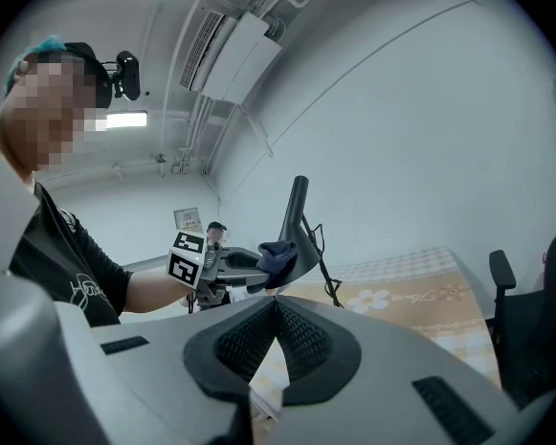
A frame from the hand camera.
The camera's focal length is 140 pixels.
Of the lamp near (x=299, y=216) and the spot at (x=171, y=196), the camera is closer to the lamp near (x=299, y=216).
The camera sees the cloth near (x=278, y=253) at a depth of 0.27 meters.
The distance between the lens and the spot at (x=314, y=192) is 1.26 meters.
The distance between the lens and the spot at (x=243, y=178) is 2.07 meters.
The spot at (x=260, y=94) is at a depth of 1.55 meters.
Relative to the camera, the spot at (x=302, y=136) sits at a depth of 1.24 meters.
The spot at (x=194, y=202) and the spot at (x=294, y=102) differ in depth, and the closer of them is the spot at (x=294, y=102).
